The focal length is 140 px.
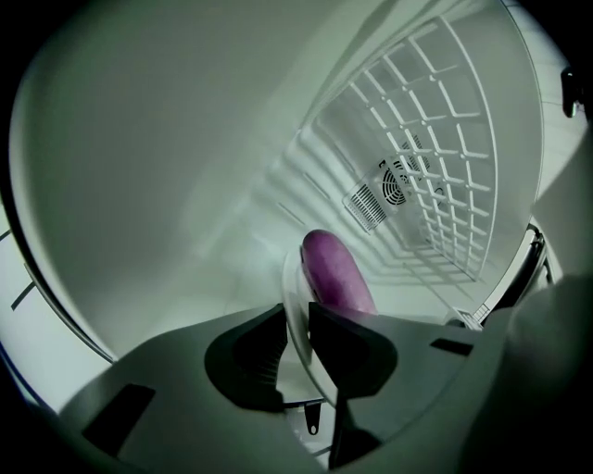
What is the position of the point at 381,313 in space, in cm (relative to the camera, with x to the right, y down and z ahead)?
(19.0, 17.1, 26.5)

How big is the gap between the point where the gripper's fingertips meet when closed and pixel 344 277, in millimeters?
37

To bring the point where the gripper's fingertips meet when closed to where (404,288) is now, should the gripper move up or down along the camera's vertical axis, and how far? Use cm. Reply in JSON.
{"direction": "down", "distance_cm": 6.0}

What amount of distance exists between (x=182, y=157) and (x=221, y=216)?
114mm

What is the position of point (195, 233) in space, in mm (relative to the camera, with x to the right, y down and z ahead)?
(-177, -7, 213)

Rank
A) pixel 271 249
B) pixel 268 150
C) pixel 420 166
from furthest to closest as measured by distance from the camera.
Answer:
1. pixel 271 249
2. pixel 268 150
3. pixel 420 166

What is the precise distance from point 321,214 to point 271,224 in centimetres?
8.6

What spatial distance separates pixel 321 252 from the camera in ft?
0.38

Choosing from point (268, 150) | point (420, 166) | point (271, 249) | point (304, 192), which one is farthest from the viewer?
point (271, 249)

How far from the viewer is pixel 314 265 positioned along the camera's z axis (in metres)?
0.12

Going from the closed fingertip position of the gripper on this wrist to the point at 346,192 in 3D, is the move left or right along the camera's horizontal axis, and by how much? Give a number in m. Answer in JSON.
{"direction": "right", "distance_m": 0.075}

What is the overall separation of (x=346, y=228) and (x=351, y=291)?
165 mm

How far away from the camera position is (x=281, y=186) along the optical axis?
0.20 m

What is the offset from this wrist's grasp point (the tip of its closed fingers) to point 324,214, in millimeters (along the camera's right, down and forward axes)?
(40, -93, 125)

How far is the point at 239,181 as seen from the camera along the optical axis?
0.19 m

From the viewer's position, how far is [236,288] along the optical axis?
27.0 cm

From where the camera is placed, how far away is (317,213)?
0.23 metres

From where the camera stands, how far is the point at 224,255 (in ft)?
0.78

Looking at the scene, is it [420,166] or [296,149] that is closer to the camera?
[420,166]

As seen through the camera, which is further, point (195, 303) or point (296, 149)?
point (195, 303)

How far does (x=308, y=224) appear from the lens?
240 mm

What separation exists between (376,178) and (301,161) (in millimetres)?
126

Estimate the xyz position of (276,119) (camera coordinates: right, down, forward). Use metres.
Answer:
(-0.028, -0.162, 0.158)

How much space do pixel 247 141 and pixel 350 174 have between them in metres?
0.16

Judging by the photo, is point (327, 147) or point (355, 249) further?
point (355, 249)

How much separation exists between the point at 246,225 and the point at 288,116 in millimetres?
178

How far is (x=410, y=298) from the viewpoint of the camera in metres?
0.23
